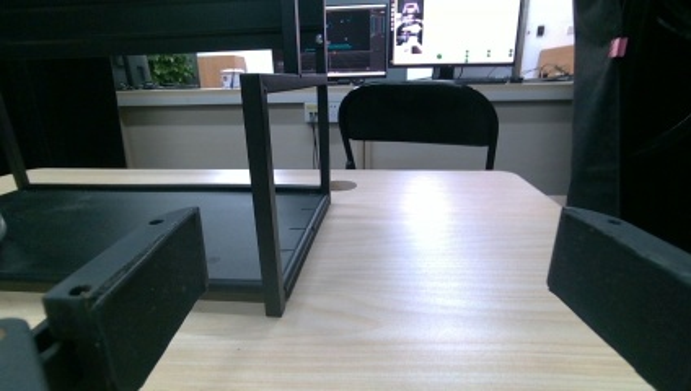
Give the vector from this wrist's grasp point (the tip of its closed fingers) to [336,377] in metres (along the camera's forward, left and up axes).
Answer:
(0.068, 0.013, -0.083)

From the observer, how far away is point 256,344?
204 mm

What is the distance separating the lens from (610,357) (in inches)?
7.47

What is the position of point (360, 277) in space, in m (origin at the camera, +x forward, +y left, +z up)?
(0.273, -0.013, -0.062)

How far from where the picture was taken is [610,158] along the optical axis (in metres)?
1.17

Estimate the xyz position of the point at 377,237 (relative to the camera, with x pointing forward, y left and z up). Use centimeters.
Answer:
(34.5, -3.2, -3.8)

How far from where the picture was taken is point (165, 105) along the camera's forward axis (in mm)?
1676

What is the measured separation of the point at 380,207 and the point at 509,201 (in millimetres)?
162

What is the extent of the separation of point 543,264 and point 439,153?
1343 mm

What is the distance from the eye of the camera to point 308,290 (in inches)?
10.13

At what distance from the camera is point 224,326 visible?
0.717 ft

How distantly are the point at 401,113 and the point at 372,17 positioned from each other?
1.05m

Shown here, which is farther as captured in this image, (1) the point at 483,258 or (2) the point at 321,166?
(2) the point at 321,166

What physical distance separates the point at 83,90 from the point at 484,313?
1.55 meters

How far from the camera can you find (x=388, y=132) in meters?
1.06

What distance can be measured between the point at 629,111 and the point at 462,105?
619 mm

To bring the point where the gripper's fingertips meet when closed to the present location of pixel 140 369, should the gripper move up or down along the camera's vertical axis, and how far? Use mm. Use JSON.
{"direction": "down", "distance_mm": 24}

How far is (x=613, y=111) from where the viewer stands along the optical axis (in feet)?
3.71

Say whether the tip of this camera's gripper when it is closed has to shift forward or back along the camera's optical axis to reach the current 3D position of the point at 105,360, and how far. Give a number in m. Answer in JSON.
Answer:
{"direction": "back", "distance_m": 0.055}

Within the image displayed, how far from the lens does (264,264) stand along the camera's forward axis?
22.0cm

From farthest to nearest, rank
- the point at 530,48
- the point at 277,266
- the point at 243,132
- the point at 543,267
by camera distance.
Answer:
1. the point at 530,48
2. the point at 243,132
3. the point at 543,267
4. the point at 277,266

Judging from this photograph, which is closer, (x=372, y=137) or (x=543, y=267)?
(x=543, y=267)

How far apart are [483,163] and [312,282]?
1458 mm

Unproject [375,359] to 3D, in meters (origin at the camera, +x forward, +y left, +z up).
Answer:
(0.191, -0.017, -0.087)

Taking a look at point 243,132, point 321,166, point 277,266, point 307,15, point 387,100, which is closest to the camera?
point 277,266

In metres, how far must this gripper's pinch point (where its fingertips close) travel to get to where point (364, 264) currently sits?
0.19
